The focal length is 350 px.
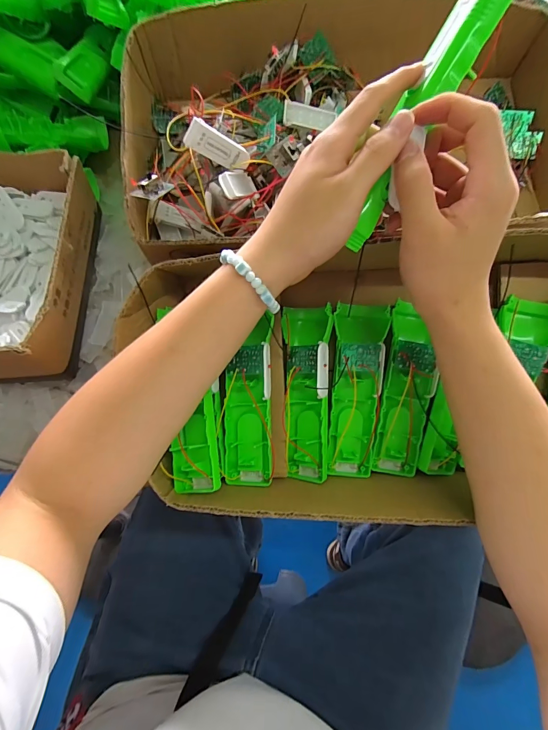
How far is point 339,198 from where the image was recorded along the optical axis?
0.212 meters

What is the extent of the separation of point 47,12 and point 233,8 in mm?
271

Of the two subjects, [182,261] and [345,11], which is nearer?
[182,261]

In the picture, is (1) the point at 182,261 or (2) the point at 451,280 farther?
(1) the point at 182,261

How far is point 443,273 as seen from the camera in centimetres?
21.6

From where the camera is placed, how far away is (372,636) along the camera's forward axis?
1.431ft

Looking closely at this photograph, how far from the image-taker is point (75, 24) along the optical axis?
462 mm

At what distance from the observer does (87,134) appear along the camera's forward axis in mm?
405

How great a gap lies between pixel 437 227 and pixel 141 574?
513mm

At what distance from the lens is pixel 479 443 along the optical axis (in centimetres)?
23.9

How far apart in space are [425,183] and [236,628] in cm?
49.6

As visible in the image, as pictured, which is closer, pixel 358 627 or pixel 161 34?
pixel 161 34

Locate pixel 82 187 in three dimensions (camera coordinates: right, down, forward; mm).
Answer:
(-189, -175, 346)

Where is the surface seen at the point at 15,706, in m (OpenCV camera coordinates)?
(-0.126, 0.166, 0.171)

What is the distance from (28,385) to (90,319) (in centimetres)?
9.1

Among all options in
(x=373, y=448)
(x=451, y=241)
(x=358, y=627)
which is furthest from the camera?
(x=358, y=627)

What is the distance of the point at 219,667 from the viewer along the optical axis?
0.376 metres

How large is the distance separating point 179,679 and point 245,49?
683 mm

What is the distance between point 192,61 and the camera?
0.373 metres

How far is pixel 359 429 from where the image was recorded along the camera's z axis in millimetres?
335

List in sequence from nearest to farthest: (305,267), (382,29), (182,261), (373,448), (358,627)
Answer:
(305,267) < (182,261) < (373,448) < (382,29) < (358,627)

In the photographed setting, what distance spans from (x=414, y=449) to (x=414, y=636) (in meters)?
0.274

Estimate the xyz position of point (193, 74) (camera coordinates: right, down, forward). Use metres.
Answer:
(-0.088, -0.318, 0.384)
